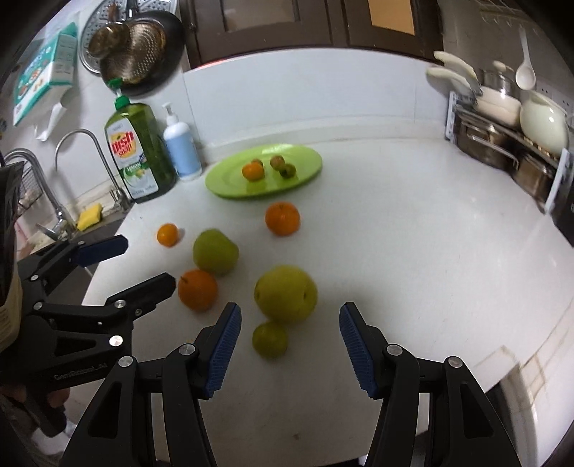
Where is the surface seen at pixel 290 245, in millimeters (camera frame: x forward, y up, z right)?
(261, 1, 1)

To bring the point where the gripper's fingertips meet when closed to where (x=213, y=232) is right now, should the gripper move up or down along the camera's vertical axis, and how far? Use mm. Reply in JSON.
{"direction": "up", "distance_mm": 51}

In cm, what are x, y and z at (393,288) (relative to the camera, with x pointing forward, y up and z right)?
(20.0, -4.1, 10.2)

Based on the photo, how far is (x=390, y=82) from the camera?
416mm

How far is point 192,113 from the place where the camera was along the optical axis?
42.0 cm

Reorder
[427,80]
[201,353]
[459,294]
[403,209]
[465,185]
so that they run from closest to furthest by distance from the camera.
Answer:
1. [201,353]
2. [459,294]
3. [403,209]
4. [465,185]
5. [427,80]

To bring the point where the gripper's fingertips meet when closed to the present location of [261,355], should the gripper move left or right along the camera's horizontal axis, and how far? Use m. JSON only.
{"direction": "left", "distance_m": 0.025}

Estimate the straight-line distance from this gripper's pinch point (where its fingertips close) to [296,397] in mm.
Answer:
79

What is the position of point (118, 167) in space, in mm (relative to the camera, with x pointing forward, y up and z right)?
(349, 170, -370)

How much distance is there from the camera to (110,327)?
83 mm

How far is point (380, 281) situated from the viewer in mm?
208

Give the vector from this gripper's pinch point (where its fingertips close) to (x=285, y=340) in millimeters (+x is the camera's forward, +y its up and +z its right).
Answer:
(33, -36, -5)

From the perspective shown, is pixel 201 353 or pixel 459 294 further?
pixel 459 294

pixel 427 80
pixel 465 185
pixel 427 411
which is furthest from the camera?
pixel 427 80

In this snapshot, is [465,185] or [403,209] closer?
[403,209]

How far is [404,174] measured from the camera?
0.361 meters

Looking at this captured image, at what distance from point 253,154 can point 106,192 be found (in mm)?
471

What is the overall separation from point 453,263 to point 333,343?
6.72 inches

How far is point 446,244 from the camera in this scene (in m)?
0.229

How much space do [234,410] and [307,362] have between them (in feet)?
0.238

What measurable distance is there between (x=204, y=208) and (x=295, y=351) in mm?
280

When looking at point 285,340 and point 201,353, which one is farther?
point 285,340

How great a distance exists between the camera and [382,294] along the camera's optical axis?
198 mm

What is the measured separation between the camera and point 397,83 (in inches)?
16.39

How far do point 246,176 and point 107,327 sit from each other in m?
0.336

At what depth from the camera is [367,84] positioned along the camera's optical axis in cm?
42.3

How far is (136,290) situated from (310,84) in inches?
20.87
